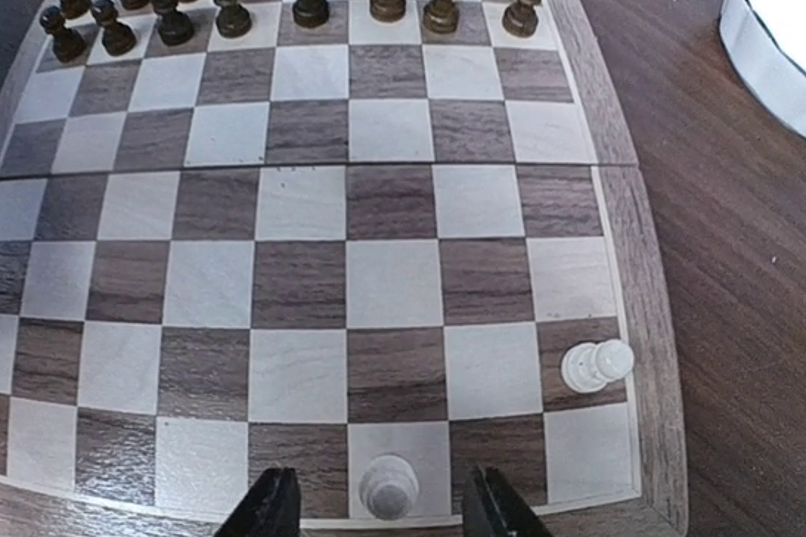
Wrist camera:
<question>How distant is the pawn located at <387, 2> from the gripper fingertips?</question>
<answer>It measures 0.184 m.</answer>
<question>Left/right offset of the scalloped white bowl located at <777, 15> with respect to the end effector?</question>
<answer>For the scalloped white bowl located at <777, 15>: 0.277 m right.</answer>
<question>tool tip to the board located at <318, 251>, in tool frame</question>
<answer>The board located at <318, 251> is 0.020 m left, 0.013 m up and 0.084 m forward.</answer>
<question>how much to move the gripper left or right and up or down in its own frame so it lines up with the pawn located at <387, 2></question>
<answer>The sideways and vertical offset from the gripper's axis to the pawn located at <387, 2> is 0.004 m right and 0.094 m up.</answer>
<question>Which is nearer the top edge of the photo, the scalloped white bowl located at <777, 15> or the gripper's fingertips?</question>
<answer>The scalloped white bowl located at <777, 15> is nearer the top of the photo than the gripper's fingertips.</answer>
